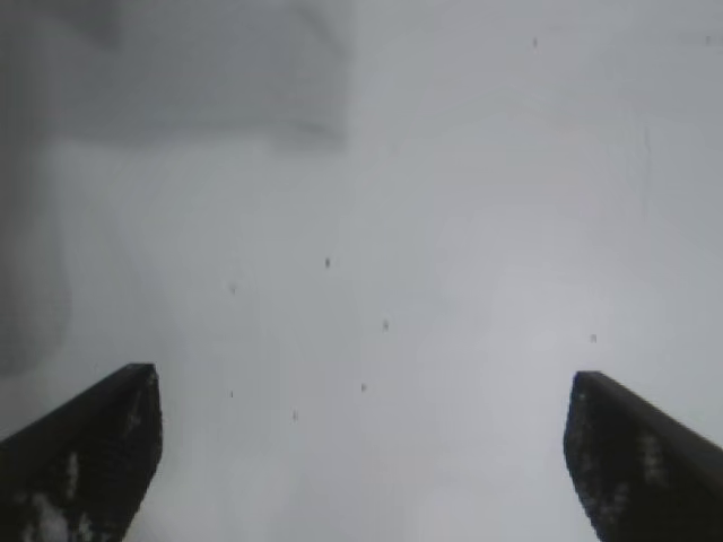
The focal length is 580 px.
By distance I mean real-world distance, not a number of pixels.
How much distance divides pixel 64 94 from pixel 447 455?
24.1 cm

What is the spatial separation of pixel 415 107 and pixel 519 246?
78 millimetres

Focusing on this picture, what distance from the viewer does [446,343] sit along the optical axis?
27.4 centimetres

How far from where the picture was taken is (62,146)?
0.836ft

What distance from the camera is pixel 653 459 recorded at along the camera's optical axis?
9.2 cm

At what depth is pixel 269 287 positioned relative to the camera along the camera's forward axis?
0.268 m

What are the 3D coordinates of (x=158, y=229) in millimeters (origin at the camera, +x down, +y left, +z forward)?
(-13, 93, 263)

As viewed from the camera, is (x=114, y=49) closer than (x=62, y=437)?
No

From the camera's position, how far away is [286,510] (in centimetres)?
29.4

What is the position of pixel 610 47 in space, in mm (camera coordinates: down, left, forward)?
(-89, -104, 247)

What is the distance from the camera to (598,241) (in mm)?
264

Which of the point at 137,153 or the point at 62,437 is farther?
the point at 137,153

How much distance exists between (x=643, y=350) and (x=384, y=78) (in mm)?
173

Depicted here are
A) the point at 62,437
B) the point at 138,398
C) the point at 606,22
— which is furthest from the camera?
the point at 606,22

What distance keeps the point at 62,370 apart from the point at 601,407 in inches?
10.00

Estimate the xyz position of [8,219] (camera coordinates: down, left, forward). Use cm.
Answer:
(-1.7, 15.9, 26.2)

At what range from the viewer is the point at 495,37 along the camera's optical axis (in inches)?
9.70

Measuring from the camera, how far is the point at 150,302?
270 mm

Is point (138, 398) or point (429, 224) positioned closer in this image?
point (138, 398)

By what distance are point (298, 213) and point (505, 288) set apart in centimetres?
10.1

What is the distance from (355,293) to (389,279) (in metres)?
0.017

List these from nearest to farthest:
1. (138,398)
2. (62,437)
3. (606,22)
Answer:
(62,437), (138,398), (606,22)

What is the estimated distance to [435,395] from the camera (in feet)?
0.919
